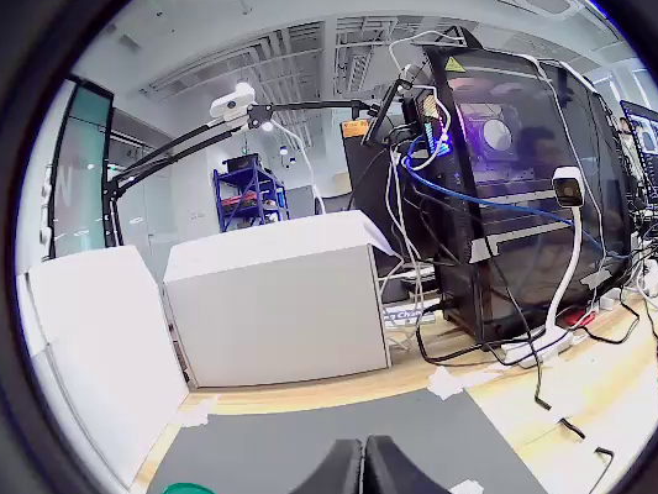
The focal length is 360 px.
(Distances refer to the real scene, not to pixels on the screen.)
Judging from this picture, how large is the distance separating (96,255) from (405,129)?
0.571 meters

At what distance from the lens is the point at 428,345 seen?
545 mm

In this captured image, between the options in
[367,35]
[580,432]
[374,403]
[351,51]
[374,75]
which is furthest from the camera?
[374,75]

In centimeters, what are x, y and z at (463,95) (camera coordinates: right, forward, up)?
(19.5, 44.2, 23.1)

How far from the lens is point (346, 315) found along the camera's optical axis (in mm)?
496

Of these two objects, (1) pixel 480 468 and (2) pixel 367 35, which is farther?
(2) pixel 367 35

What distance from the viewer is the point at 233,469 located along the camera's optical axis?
27.8 cm

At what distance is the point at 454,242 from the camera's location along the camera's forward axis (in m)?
0.513

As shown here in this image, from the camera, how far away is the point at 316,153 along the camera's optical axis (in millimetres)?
4824

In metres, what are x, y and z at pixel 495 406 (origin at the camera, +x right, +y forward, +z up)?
(0.181, 0.309, -0.179)

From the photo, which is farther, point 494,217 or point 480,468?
point 494,217

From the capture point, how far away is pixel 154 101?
3.326 m

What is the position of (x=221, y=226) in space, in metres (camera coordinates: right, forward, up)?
(-1.513, 4.679, 0.290)

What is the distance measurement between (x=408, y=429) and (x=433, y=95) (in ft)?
1.514

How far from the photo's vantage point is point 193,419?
15.78 inches

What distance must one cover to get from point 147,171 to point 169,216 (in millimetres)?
4367

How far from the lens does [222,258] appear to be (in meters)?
0.513

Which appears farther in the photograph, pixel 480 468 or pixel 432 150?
pixel 432 150

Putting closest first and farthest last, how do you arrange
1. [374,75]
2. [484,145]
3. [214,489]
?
[214,489] < [484,145] < [374,75]

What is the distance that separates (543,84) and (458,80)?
200 millimetres

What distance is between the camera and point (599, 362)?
27.9 centimetres

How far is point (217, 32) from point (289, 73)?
6.479ft

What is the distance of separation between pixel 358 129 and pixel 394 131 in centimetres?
16.8
